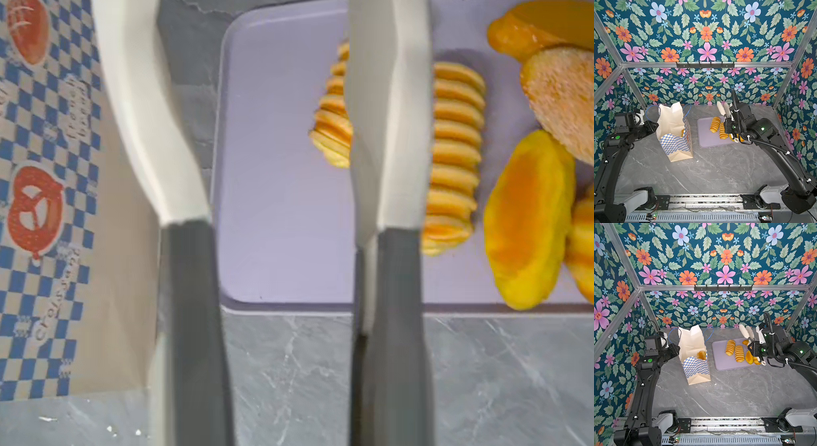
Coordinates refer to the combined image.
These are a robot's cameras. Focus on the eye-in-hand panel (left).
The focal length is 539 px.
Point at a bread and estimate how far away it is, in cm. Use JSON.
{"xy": [527, 228], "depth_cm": 36.5}
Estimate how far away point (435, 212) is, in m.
0.397
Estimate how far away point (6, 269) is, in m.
0.312
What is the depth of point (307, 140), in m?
0.478
